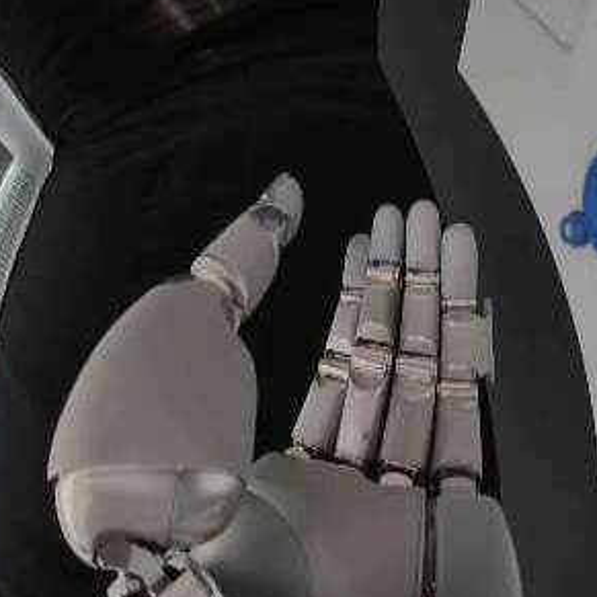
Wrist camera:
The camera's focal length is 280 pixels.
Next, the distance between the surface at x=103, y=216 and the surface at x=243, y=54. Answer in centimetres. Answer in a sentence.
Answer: The distance from the surface at x=103, y=216 to the surface at x=243, y=54 is 76.8 centimetres.
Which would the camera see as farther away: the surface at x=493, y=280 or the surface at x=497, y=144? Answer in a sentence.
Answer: Of the surface at x=493, y=280 and the surface at x=497, y=144, the more distant from the viewpoint is the surface at x=493, y=280.
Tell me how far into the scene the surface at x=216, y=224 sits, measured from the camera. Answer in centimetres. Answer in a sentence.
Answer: The z-distance from the camera to the surface at x=216, y=224 is 78.2 centimetres.
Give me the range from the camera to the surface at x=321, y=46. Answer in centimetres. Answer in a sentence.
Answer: The depth at the surface at x=321, y=46 is 98.5 centimetres.
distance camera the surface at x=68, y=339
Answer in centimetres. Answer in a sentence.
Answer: Measured from the camera, the surface at x=68, y=339 is 73.8 centimetres away.
